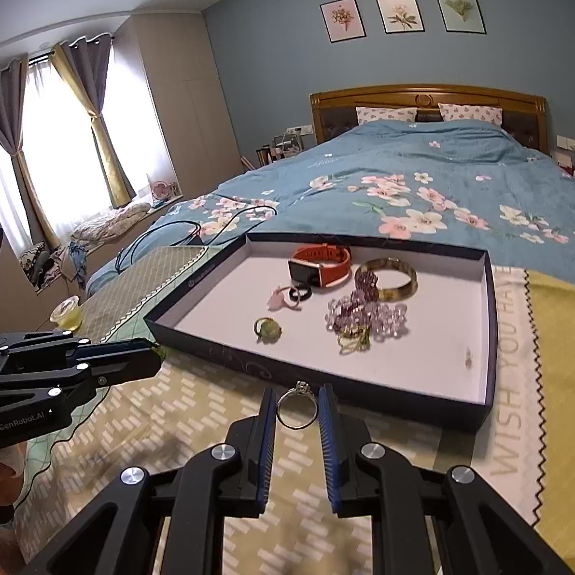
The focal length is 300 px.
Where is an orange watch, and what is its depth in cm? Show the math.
Position in the image: (305, 269)
Opposite edges: (288, 265), (350, 265)
Size in the image = 350 - 288 = 62 px
True size: about 6.4 cm
Depth = focal length * true size / size in the image = 300 * 6.4 / 62 = 31.0 cm
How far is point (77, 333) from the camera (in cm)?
34.2
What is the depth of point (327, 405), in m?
0.107
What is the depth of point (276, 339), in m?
0.255
